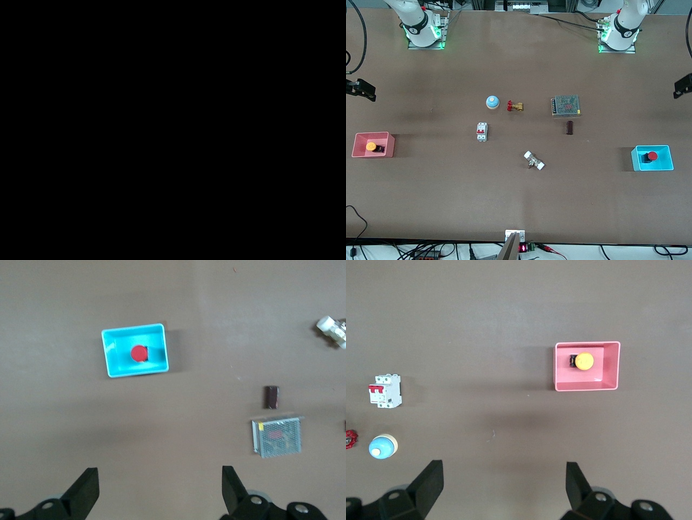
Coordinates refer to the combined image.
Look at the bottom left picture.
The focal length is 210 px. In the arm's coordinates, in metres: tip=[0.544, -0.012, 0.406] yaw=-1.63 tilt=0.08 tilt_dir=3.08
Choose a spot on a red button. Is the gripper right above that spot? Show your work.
Red button: pixel (139, 353)
Where the gripper would land: (170, 390)
Gap right in the picture ≈ -0.070 m
Gap up in the picture ≈ 0.097 m
Picture right, in the arm's axes = (cos(yaw), sin(yaw)) = (cos(-1.63), sin(-1.63)) = (-0.059, -0.998)
Picture up, in the arm's axes = (-sin(yaw), cos(yaw)) = (0.998, -0.059)
Move = gap right * picture right + gap up * picture up = -0.070 * (-0.059, -0.998) + 0.097 * (0.998, -0.059) = (0.101, 0.064) m
New position = tip + move = (0.544, -0.012) + (0.101, 0.064) = (0.645, 0.052) m
Length of the move = sqrt(0.101^2 + 0.064^2) = 0.120 m
Lined up (within 0.02 m)? 0.120 >= 0.02, so no
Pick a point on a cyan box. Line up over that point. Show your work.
Cyan box: pixel (111, 352)
Where the gripper would land: (170, 390)
Gap right in the picture ≈ -0.144 m
Gap up in the picture ≈ 0.103 m
Picture right, in the arm's axes = (cos(yaw), sin(yaw)) = (cos(-1.63), sin(-1.63)) = (-0.059, -0.998)
Picture up, in the arm's axes = (-sin(yaw), cos(yaw)) = (0.998, -0.059)
Move = gap right * picture right + gap up * picture up = -0.144 * (-0.059, -0.998) + 0.103 * (0.998, -0.059) = (0.111, 0.138) m
New position = tip + move = (0.544, -0.012) + (0.111, 0.138) = (0.655, 0.126) m
Length of the move = sqrt(0.111^2 + 0.138^2) = 0.177 m
Lined up before the move (within 0.02 m)? 0.177 >= 0.02, so no
